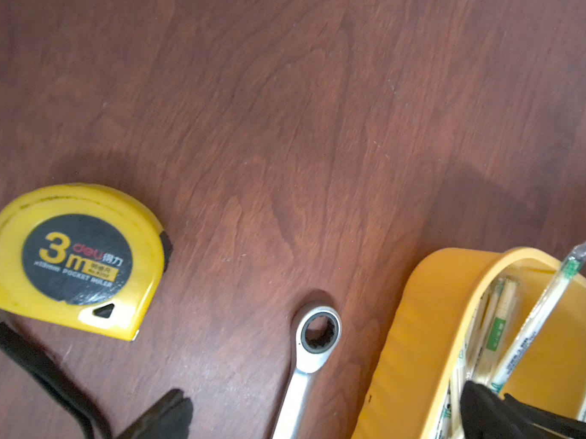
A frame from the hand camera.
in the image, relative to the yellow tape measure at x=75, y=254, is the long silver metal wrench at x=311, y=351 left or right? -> Right.
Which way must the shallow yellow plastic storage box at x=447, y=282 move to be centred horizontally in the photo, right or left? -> Left.
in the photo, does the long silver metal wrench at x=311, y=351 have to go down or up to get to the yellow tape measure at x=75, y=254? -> Up.
